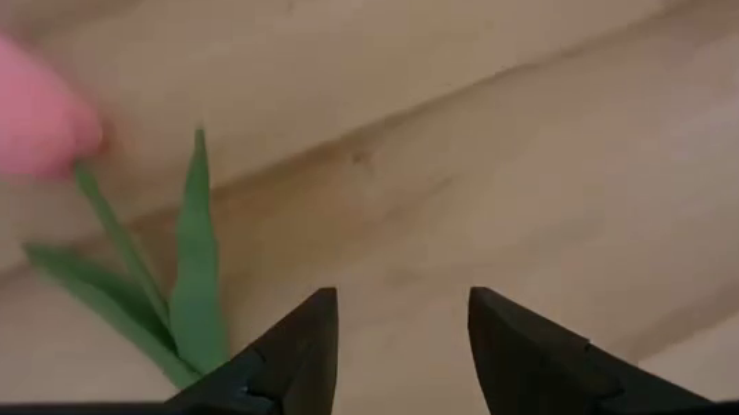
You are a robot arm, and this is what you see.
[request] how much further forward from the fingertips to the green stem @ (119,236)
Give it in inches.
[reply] 2.1 inches
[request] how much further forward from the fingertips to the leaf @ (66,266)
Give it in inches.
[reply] 1.8 inches
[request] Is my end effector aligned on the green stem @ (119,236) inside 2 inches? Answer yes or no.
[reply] no
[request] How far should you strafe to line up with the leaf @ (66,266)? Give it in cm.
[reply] left by 11.6 centimeters
